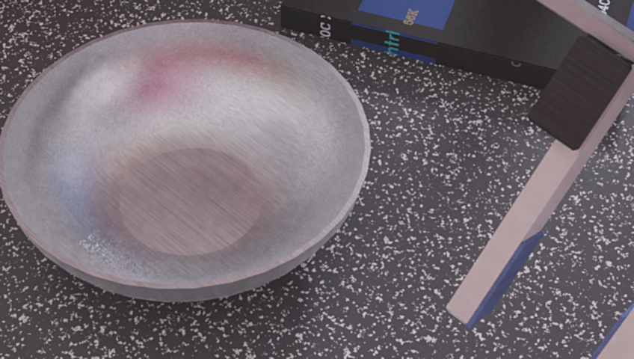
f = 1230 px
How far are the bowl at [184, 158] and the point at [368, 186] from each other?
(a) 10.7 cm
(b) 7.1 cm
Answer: (a)
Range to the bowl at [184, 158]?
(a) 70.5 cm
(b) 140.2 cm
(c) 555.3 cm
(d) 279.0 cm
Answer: (a)
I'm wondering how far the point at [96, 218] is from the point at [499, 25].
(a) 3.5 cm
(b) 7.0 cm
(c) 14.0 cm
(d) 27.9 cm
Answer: (d)
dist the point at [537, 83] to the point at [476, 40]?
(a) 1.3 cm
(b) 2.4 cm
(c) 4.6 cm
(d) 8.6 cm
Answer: (c)
